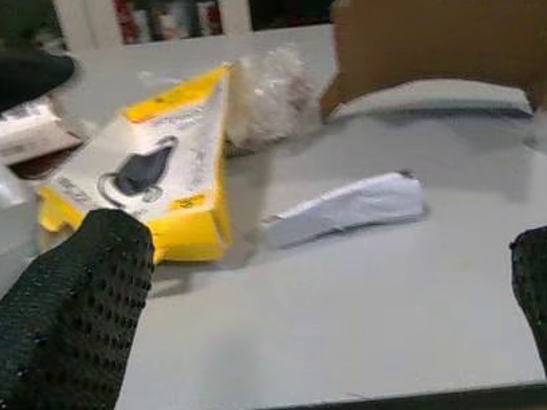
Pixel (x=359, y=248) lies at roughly 31.1 cm from the camera.
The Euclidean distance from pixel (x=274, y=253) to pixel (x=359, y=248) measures 5.0 cm.
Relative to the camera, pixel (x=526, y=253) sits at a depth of 9.1 cm.
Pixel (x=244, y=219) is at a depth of 35.7 cm.
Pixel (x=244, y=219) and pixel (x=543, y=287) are 27.8 cm apart.
